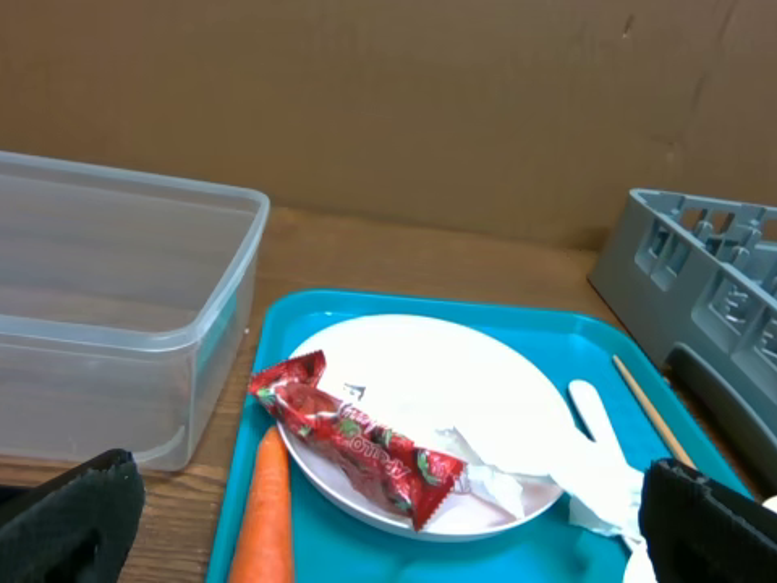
[request] Would the hand remain short of the red wrapper seen at (356, 438) following a 8cm forward move along its axis? Answer in JSON.
[reply] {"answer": true}
[request] Would the hand remain short of the white plate seen at (431, 381) following a 50cm forward move along its axis? Answer in JSON.
[reply] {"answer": false}
[request] Would the hand remain short of the orange carrot seen at (259, 522) following a 20cm forward move along its axis? Answer in JSON.
[reply] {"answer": false}
[request] Is the orange carrot seen at (259, 522) found on the right side of the jaws from the camera's view? Answer in JSON.
[reply] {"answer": false}
[request] For alignment with the red wrapper seen at (356, 438), what lateral step should the arm take? Use cm. Roughly is fine. Answer in JSON. Use signs: + is right.
[reply] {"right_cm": -2}
[request] Identify whether the white plate seen at (431, 381) is left or right of the gripper in the image. Answer in JSON.
[reply] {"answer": "right"}
[request] In this wrist-cam shot, should you move up or down to point straight at the orange carrot seen at (259, 522)? Answer in JSON.
[reply] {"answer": "down"}
